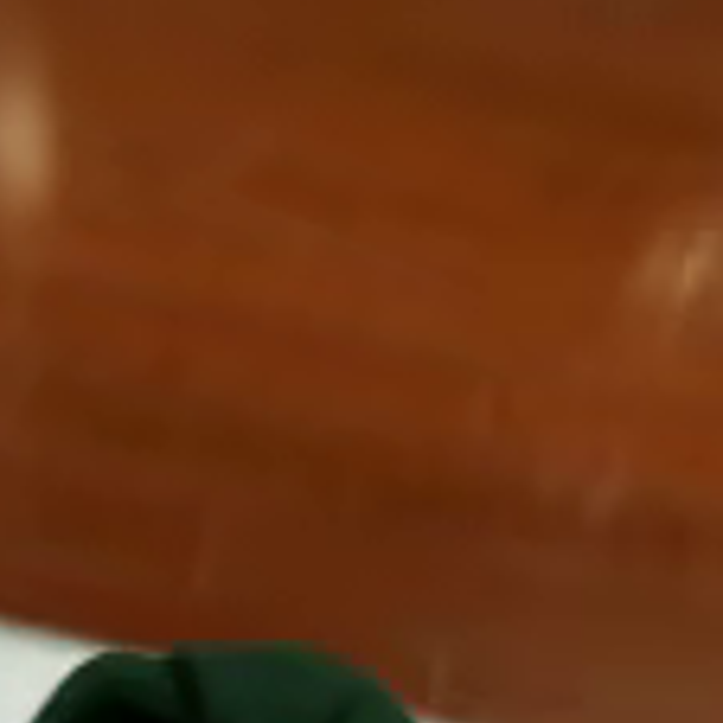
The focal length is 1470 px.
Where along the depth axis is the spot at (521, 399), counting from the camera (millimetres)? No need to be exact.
I'd estimate 740 mm.

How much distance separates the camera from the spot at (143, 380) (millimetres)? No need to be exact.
I'd say 737 mm.

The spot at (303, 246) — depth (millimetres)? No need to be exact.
749 mm from the camera.

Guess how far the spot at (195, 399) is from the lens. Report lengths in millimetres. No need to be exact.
Depth: 737 mm.

